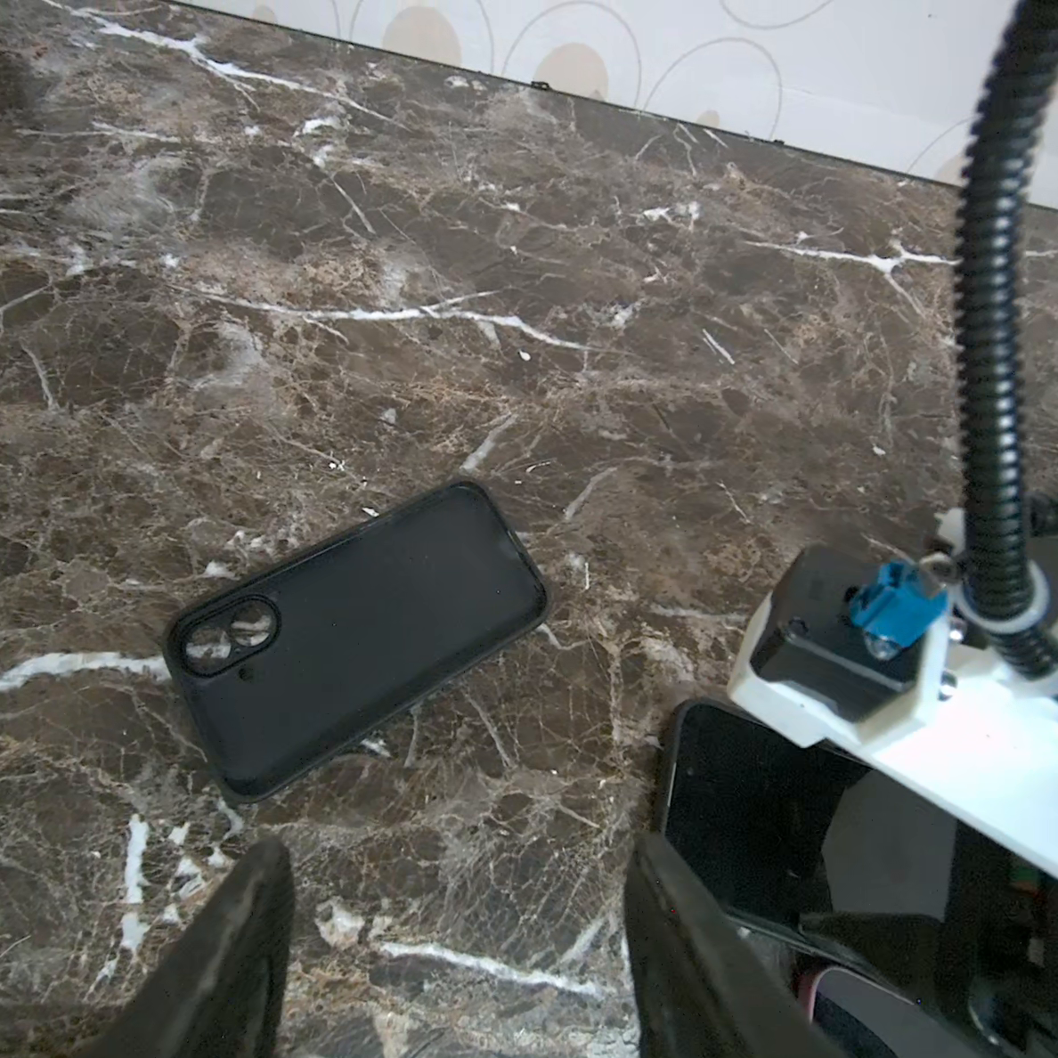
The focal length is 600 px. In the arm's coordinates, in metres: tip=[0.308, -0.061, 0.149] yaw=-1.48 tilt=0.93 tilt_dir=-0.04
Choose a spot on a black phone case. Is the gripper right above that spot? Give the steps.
Black phone case: pixel (419, 591)
Spot straight below the gripper: (384, 863)
Gap right in the picture ~ 0.010 m
Gap up in the picture ~ 0.098 m
Picture right, in the arm's axes = (cos(yaw), sin(yaw)) = (cos(-1.48), sin(-1.48)) = (0.091, -0.996)
Picture up, in the arm's axes = (-sin(yaw), cos(yaw)) = (0.996, 0.091)
Move = gap right * picture right + gap up * picture up = 0.010 * (0.091, -0.996) + 0.098 * (0.996, 0.091) = (0.099, -0.001) m
Goal = tip + move = (0.308, -0.061) + (0.099, -0.001) = (0.407, -0.062) m
Distance to move = sqrt(0.099**2 + (-0.001)**2) = 0.099 m
Lined up (within 0.02 m)? 0.099 >= 0.02, so no
